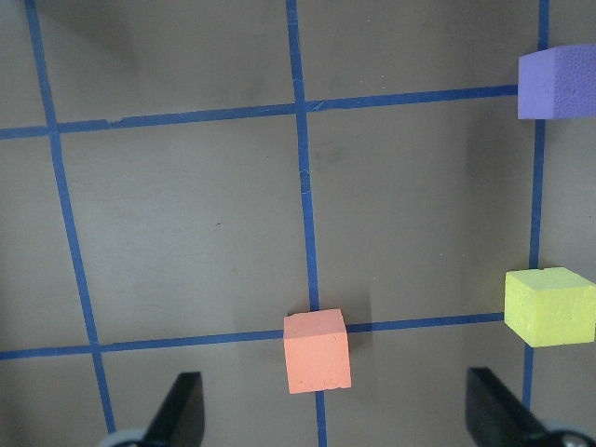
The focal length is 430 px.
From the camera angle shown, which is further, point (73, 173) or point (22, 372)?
point (22, 372)

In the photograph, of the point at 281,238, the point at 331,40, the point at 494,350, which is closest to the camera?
the point at 331,40

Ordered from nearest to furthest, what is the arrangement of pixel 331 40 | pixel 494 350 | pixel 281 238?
pixel 331 40
pixel 281 238
pixel 494 350

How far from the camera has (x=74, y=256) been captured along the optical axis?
455 millimetres

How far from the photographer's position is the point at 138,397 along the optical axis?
49.3 centimetres

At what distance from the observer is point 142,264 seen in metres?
0.458

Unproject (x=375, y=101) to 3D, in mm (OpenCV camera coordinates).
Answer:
(74, -120, 423)

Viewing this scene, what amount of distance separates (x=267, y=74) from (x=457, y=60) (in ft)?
0.599

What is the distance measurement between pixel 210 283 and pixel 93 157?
0.569 ft

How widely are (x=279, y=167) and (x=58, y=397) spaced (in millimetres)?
366

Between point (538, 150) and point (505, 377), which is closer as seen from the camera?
point (538, 150)

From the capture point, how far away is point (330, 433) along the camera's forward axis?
0.506 meters

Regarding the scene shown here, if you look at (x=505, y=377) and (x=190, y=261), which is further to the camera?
(x=505, y=377)

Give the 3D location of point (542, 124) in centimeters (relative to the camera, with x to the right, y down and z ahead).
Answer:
(24.1, -9.9, 42.9)

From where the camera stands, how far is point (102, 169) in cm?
43.5

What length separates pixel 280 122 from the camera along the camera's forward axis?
0.426 meters

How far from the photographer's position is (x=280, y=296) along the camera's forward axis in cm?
46.7

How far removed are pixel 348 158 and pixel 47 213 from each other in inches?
12.32

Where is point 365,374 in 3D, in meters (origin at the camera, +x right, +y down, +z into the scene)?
(0.074, 0.171, 0.489)

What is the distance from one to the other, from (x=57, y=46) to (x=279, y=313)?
34.4 centimetres

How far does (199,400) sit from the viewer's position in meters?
0.142

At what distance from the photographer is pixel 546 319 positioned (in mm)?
410

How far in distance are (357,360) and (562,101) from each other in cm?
32.5
